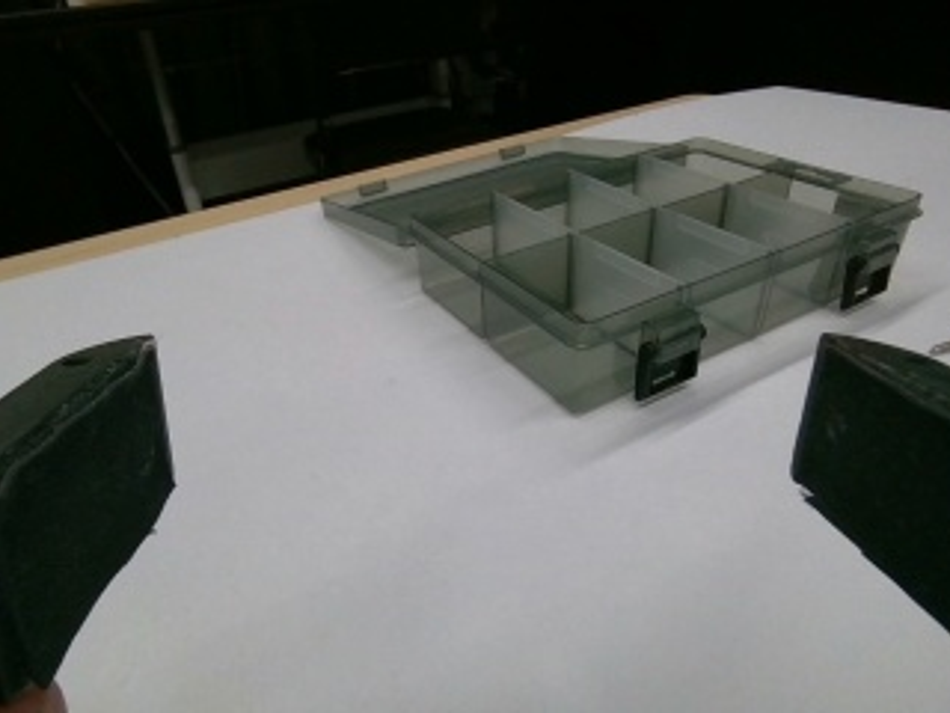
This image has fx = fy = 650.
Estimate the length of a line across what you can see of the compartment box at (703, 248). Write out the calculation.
True span ≈ 22.2 cm
Edges: (436, 302), (920, 205)
Apparent span = √((920 - 436)² + (302 - 205)²) = 494 px
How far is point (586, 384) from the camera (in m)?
0.24
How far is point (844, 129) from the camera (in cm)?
50.8
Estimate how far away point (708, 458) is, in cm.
22.0
